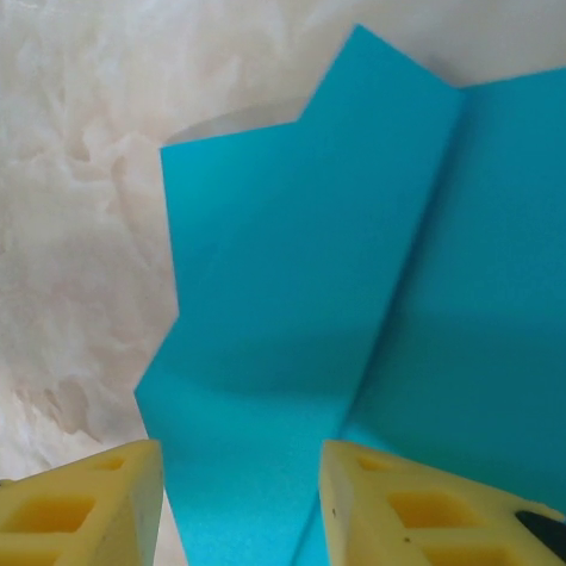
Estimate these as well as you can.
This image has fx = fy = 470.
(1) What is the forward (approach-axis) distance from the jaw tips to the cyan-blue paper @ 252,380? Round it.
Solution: about 2 cm
